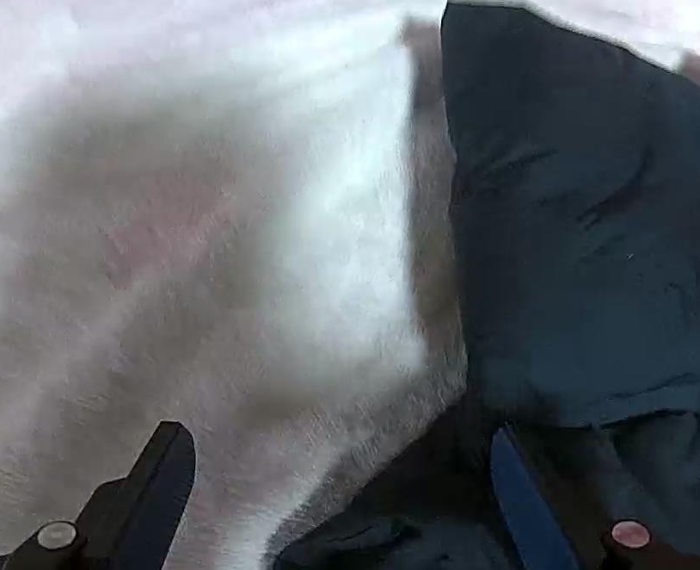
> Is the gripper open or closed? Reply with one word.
Open
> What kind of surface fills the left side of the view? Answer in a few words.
Pale, fuzzy fabric
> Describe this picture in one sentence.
Two dark gripper fingers are held above a pale, fuzzy fabric and a dark, wrinkled fabric lying next to each other.
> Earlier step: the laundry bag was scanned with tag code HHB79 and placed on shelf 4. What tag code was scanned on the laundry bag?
The laundry bag's tag code was HHB79.
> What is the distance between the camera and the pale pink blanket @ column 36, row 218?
about 14 cm
